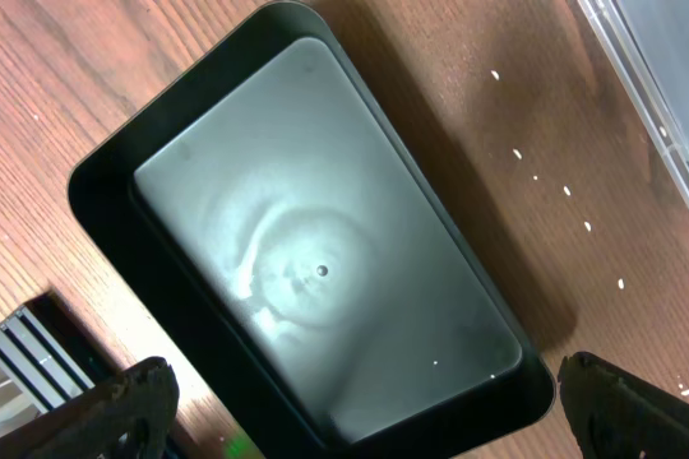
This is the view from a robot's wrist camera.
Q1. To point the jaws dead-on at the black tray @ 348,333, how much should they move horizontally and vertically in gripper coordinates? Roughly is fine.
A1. left by 1 centimetre; down by 12 centimetres

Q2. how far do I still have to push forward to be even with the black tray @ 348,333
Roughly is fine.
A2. 15 centimetres

